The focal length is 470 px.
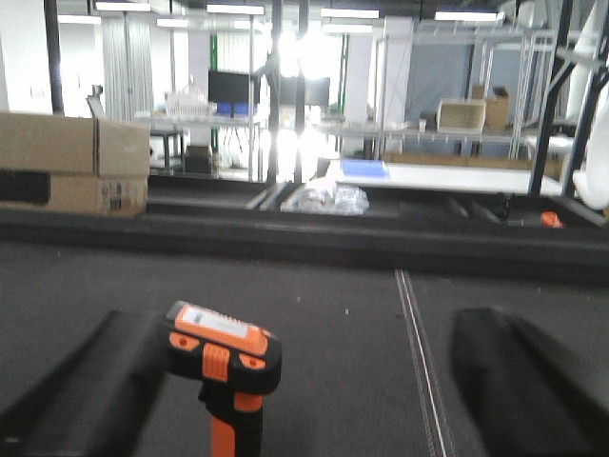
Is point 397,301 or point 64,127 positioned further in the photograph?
point 64,127

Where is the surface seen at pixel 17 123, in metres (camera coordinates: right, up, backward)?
(-0.631, 0.201, -1.054)

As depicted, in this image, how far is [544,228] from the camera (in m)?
1.199

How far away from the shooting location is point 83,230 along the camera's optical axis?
3.513 ft

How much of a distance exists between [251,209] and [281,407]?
2.420 ft

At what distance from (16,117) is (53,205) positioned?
0.206 metres

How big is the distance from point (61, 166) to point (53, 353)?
53.8 centimetres

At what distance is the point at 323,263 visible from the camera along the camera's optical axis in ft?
3.356

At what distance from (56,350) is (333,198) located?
1.178 metres

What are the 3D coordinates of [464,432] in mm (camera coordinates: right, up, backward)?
(183, -248, -540)

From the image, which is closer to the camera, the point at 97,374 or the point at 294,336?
the point at 97,374

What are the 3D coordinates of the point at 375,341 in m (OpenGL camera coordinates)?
(0.110, -0.194, -0.722)

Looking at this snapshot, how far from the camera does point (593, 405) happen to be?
2.87 inches

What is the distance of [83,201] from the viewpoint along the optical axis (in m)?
1.084

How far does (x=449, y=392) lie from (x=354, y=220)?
2.168 ft

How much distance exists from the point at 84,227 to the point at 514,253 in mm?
923

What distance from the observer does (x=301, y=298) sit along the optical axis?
0.854 metres

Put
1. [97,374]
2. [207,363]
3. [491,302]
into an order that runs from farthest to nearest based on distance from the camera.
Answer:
[491,302]
[207,363]
[97,374]

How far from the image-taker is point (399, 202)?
2.031 meters

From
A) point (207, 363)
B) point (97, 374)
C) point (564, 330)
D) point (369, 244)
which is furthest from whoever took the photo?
point (369, 244)

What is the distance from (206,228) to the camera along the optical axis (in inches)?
40.68

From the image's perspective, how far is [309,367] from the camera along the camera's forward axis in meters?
0.652

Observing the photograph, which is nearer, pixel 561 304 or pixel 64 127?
pixel 561 304
